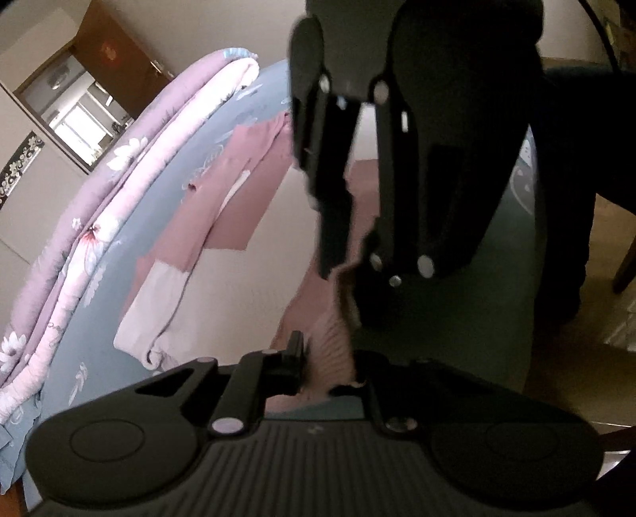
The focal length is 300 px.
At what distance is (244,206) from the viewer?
395mm

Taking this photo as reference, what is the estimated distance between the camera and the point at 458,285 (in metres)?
0.207

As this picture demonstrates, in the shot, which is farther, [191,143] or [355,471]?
[191,143]

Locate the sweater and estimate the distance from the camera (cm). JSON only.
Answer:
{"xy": [222, 206], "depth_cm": 42.2}

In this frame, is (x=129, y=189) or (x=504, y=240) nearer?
(x=504, y=240)

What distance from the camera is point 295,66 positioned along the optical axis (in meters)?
0.117

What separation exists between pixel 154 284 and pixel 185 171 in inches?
16.13

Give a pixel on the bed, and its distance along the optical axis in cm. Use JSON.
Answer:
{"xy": [166, 175], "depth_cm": 77.7}

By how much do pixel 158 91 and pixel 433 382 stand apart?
3.012 m

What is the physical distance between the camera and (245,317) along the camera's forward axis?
0.939ft

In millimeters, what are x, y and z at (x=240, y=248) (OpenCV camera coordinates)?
(-91, -27, 348)

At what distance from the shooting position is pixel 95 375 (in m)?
0.409

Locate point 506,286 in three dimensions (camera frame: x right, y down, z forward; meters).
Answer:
(0.139, 0.012, 0.186)

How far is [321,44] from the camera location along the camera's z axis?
0.292 ft

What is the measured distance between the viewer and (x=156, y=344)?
32.7cm

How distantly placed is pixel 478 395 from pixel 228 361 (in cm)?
24.1

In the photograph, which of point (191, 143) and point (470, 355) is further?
point (191, 143)

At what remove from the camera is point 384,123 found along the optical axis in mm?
77

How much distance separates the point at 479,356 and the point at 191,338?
0.934ft
